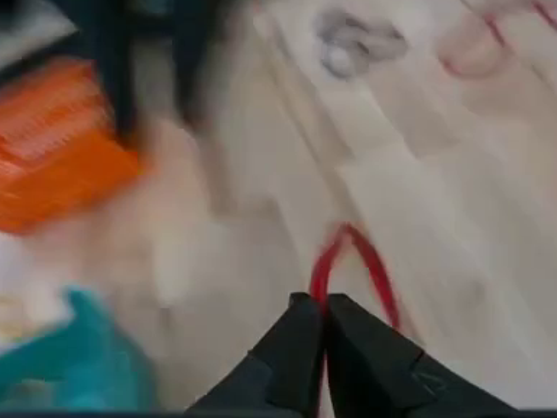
**Need the closer of the spot at (x=375, y=3) and the spot at (x=375, y=256) to the camera. Answer in JSON.**
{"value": "spot at (x=375, y=256)"}

**Need the closer of the spot at (x=48, y=117) and the spot at (x=224, y=227) to the camera. Answer in JSON.**
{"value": "spot at (x=224, y=227)"}

**Need the closer of the spot at (x=243, y=55) and the spot at (x=22, y=190) to the camera. Answer in JSON.**
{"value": "spot at (x=22, y=190)"}

**how far is the spot at (x=22, y=190) from the spot at (x=375, y=256) in real life
(in centimeters) Answer in JSON.**
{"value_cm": 25.1}

**Depth estimate for the spot at (x=219, y=375), please. (in centimeters) Answer in JSON.**
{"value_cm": 23.8}

